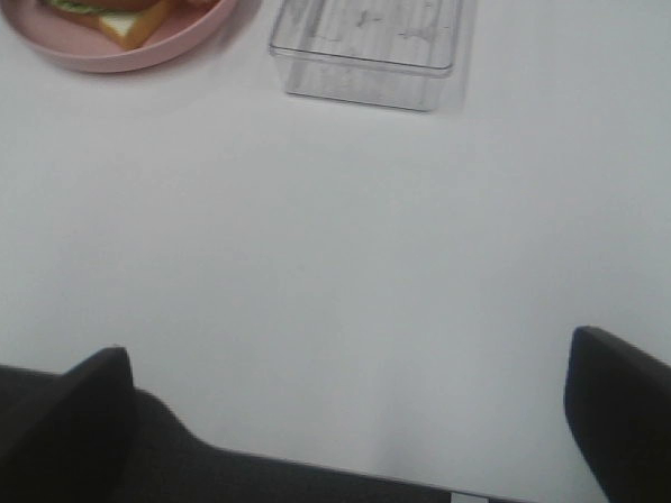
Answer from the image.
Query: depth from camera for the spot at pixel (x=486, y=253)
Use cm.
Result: 37.3 centimetres
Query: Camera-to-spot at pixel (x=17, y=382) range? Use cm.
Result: 35.1 centimetres
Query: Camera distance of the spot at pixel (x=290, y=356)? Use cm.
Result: 34.6 centimetres
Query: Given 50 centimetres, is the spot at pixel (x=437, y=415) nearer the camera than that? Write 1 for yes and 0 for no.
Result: 1
